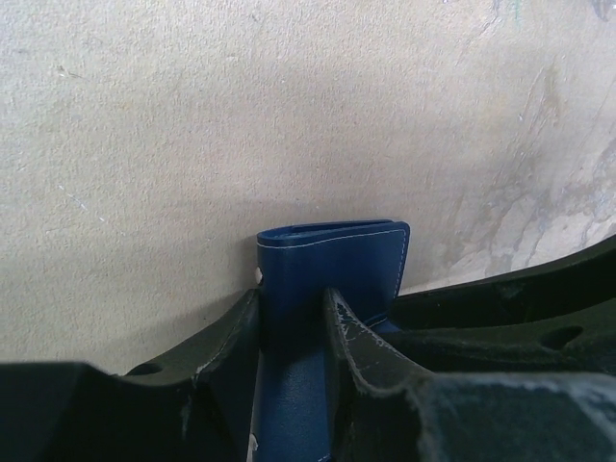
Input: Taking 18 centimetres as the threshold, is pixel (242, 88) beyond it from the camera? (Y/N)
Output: N
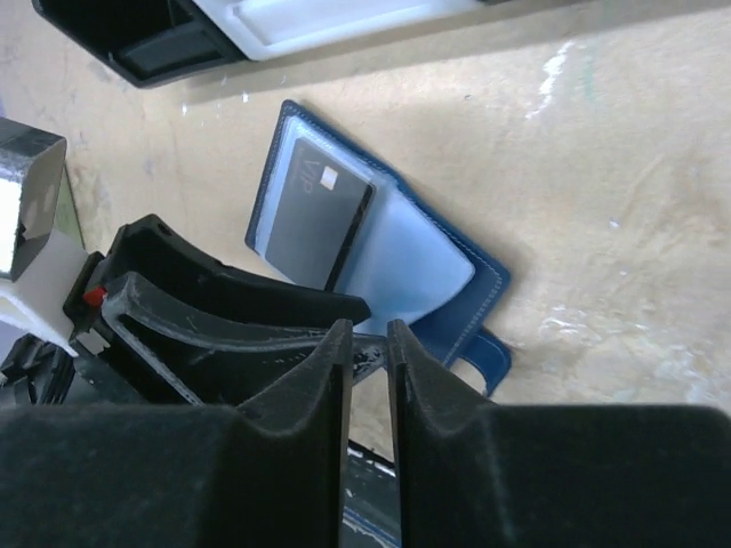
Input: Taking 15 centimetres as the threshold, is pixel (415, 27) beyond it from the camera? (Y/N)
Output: Y
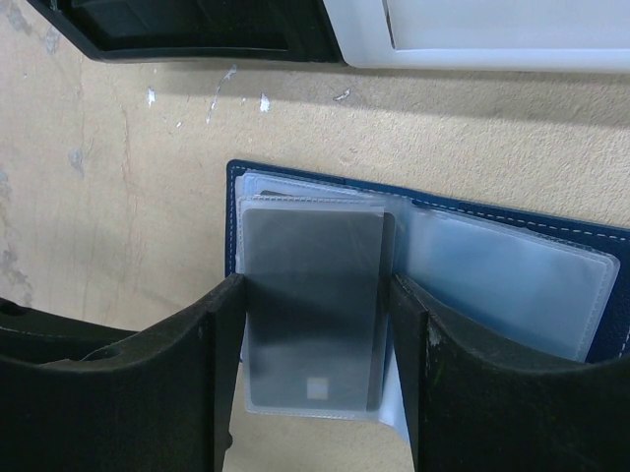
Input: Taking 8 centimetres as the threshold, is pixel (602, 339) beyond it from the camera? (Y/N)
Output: Y
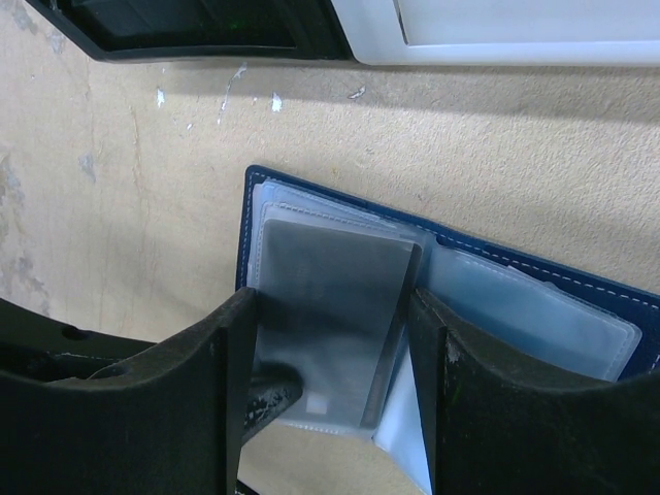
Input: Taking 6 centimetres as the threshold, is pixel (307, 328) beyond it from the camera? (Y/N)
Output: Y
